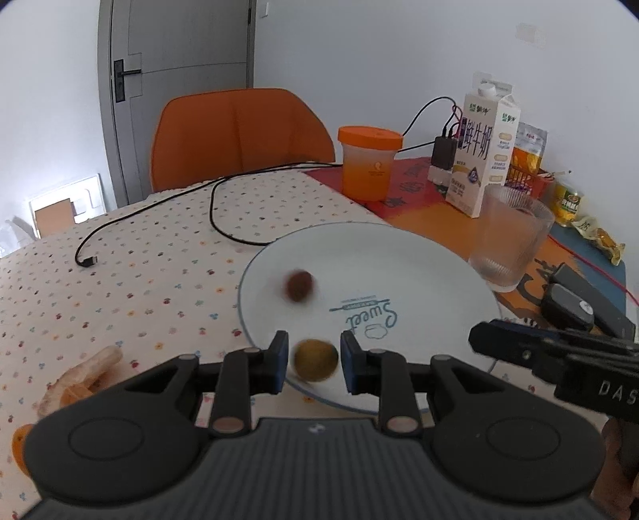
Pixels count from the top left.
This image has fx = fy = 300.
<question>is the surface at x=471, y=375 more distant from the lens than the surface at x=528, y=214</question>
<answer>No.</answer>
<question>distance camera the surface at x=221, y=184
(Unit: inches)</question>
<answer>Around 19.0 inches.</answer>
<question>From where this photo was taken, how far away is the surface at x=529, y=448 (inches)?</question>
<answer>Around 1.7 inches.</answer>
